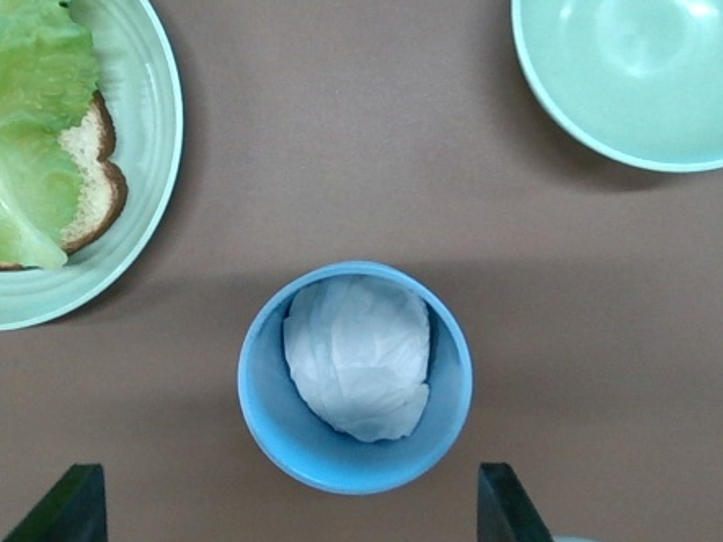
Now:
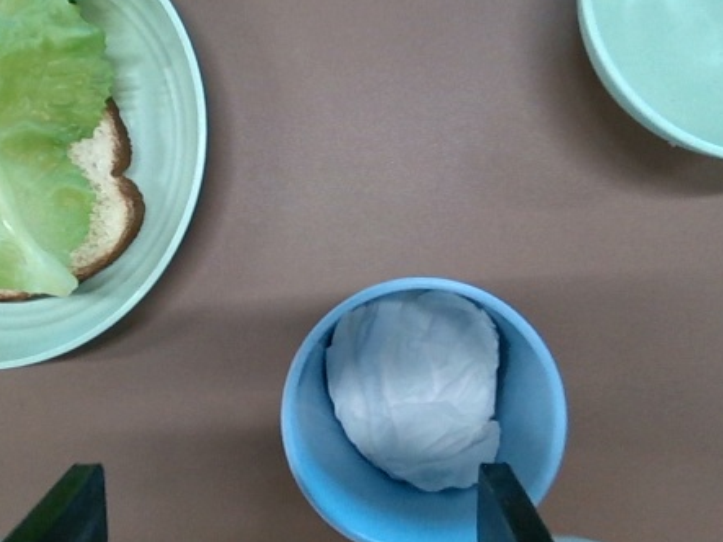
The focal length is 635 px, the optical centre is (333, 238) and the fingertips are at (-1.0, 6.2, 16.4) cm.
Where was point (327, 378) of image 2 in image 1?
[284, 345]
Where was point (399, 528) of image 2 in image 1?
[336, 469]
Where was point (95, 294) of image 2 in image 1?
[83, 266]
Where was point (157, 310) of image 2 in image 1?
[138, 281]
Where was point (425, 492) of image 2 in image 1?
[362, 442]
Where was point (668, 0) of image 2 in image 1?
[600, 16]
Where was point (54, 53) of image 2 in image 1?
[46, 50]
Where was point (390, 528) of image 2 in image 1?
[329, 469]
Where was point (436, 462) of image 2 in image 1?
[374, 418]
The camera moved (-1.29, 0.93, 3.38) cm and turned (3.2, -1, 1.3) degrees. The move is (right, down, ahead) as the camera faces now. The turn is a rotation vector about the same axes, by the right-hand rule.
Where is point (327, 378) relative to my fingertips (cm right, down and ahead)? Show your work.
Same point in image 1: (284, 345)
Lens distortion: small
Without the rotation = (284, 345) rotated by (-3.2, 1, -1.3) degrees = (298, 383)
Disparity in x = 298 - 327 = -29 px
Pixels from centre = 298 - 333 = -35 px
Depth = (focal length * move right - pixels from centre * move ahead) / disparity = (635 * (-1.29) - (-35) * 3.38) / (-29) = (-819.15 - (-118.3)) / (-29) = -700.85 / (-29) = 24.2 cm
Right of the camera = (x - centre x) * depth / focal length = (327 - 333) * 24.2 / 635 = -0.2 cm
Down from the camera = (y - centre y) * depth / focal length = (378 - 238) * 24.2 / 635 = 5.3 cm
From the fingertips = (right, down, depth) - fingertips = (-0.2, 5.3, 24.2) - (-1.0, 6.2, 16.4) = (0.8, -0.9, 7.8) cm
Between the fingers? no
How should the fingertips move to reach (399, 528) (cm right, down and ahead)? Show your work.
Same point in image 1: (336, 469)
Lens distortion: small
Without the rotation = (336, 469) rotated by (-3.2, 1, -1.3) degrees = (353, 510)
Disparity in x = 353 - 399 = -46 px
Pixels from centre = 353 - 333 = 20 px
Depth = (focal length * move right - pixels from centre * move ahead) / disparity = (635 * (-1.29) - 20 * 3.38) / (-46) = (-819.15 - 67.6) / (-46) = -886.75 / (-46) = 19.3 cm
Right of the camera = (x - centre x) * depth / focal length = (399 - 333) * 19.3 / 635 = 2.0 cm
Down from the camera = (y - centre y) * depth / focal length = (528 - 238) * 19.3 / 635 = 8.8 cm
From the fingertips = (right, down, depth) - fingertips = (2.0, 8.8, 19.3) - (-1.0, 6.2, 16.4) = (3.0, 2.6, 2.9) cm
Between the fingers? no
